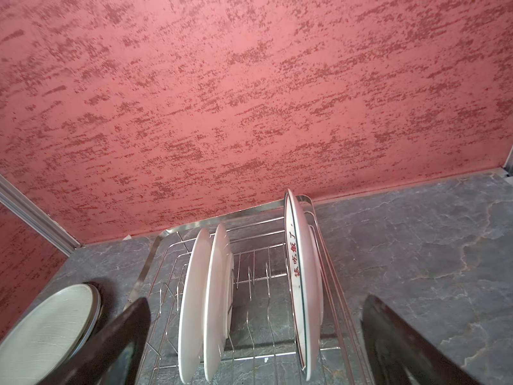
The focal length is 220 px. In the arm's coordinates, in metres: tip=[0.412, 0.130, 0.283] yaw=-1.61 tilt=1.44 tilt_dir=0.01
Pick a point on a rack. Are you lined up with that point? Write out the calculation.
Rack: at (259, 357)
Where the gripper would land, going straight down: below the picture
Gap right in the picture ≈ -0.081 m
Gap up in the picture ≈ 0.080 m
Picture right, in the arm's axes = (cos(yaw), sin(yaw)) = (cos(-1.61), sin(-1.61)) = (-0.039, -0.999)
Picture up, in the arm's axes = (-sin(yaw), cos(yaw)) = (0.999, -0.039)
Move = gap right × picture right + gap up × picture up = -0.081 × (-0.039, -0.999) + 0.080 × (0.999, -0.039) = (0.083, 0.078) m
Target = tip + move = (0.412, 0.130) + (0.083, 0.078) = (0.495, 0.208) m
Distance to move = √(0.083² + 0.078²) = 0.114 m
Lined up (within 0.02 m)? 0.114 ≥ 0.02, so no
